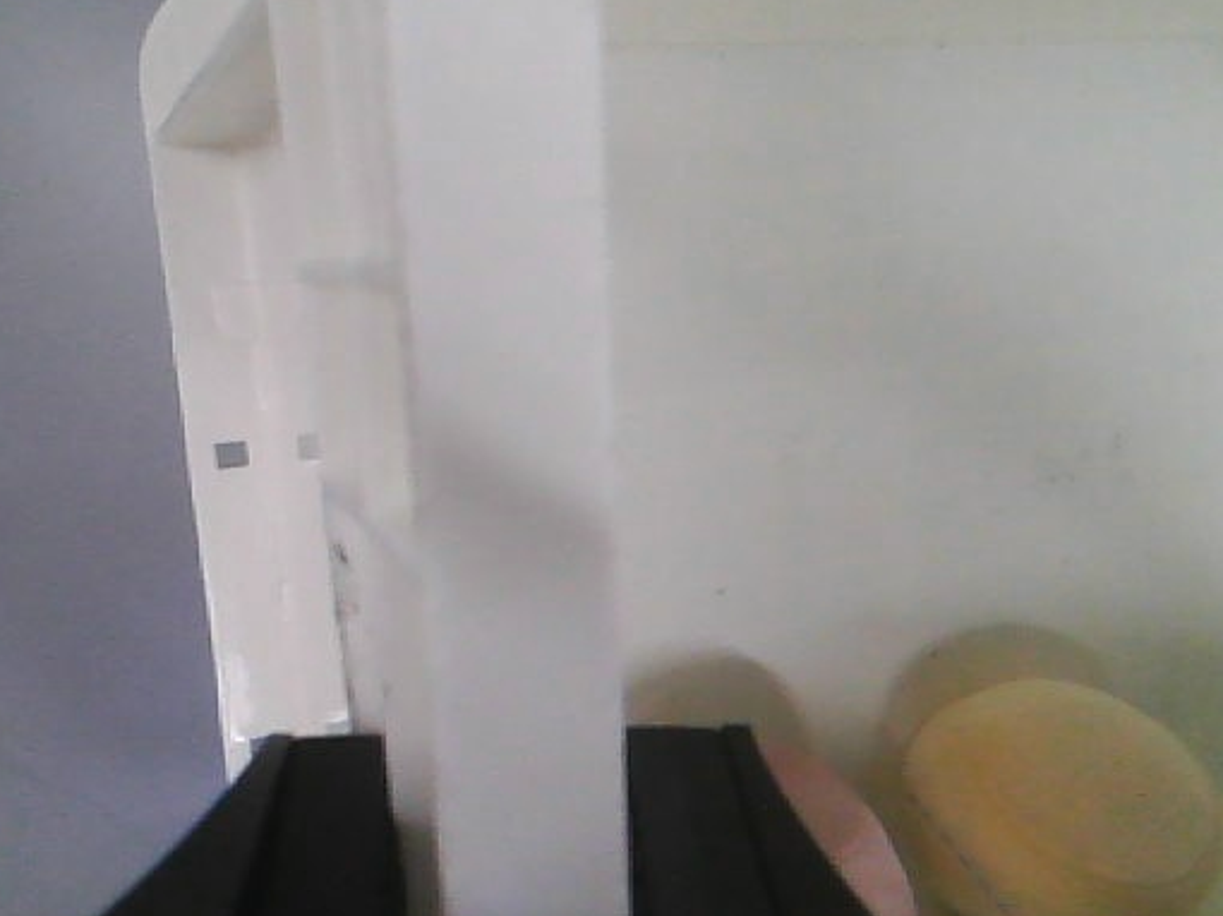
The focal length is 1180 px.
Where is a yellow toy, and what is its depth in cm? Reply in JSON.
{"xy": [1063, 816], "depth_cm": 30.9}
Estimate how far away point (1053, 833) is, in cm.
30.6
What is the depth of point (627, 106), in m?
0.327
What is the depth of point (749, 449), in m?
0.349
